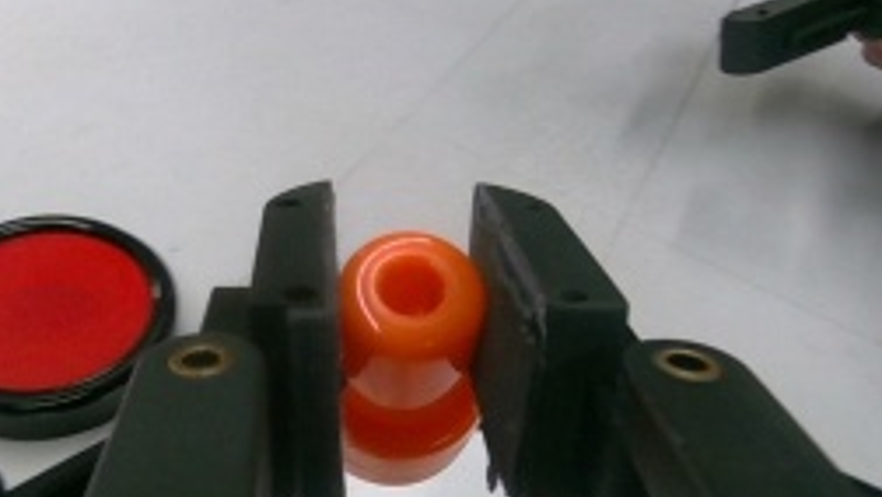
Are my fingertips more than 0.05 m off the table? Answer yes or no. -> yes
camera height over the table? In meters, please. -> about 0.172 m
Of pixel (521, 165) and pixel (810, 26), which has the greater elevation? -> pixel (810, 26)
